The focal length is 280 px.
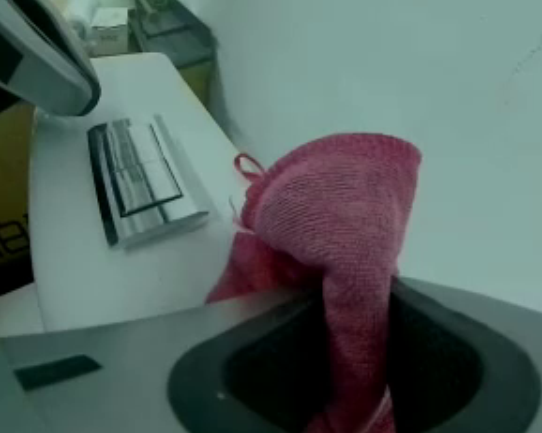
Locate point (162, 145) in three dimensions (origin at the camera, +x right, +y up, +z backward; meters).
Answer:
(-0.064, 0.038, -0.164)

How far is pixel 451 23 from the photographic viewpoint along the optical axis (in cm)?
10.9

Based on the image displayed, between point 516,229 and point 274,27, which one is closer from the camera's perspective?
point 516,229

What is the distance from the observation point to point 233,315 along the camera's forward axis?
0.288ft

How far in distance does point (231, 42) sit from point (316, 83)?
0.623 ft

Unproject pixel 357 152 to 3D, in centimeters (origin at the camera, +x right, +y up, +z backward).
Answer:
(3.1, 2.3, -9.8)

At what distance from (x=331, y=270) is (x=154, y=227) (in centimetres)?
8.2

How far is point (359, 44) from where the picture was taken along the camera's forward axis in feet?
0.561

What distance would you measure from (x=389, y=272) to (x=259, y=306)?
4.3 centimetres

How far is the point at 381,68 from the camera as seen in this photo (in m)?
0.163

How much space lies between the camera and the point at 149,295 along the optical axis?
12.6 centimetres

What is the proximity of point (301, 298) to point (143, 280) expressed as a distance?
0.238 feet

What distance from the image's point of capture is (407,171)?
9.6cm

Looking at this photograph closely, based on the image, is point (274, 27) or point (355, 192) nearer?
point (355, 192)

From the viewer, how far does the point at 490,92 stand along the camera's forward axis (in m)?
0.108

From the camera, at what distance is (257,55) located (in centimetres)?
29.6

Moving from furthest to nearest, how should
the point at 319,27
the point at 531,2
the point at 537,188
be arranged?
the point at 319,27
the point at 537,188
the point at 531,2
